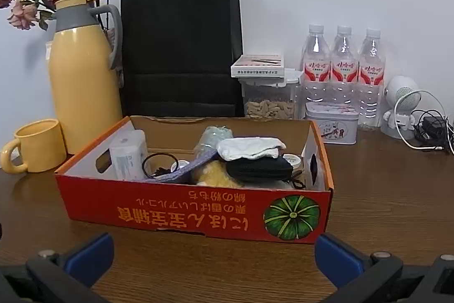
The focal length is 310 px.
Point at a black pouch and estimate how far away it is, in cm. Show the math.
Position in the image: (266, 168)
Edge pixels: (227, 171), (292, 167)
Span in the image = sqrt((292 - 227)^2 + (171 - 167)^2) = 65 px
Real span ≈ 7.1 cm
Distance from the camera = focal length * real span / span in the image = 310 * 7.1 / 65 = 33.9 cm
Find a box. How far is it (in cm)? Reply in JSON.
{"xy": [93, 193], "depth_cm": 35.2}
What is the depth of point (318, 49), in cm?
61.2
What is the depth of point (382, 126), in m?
0.638
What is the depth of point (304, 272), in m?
0.290
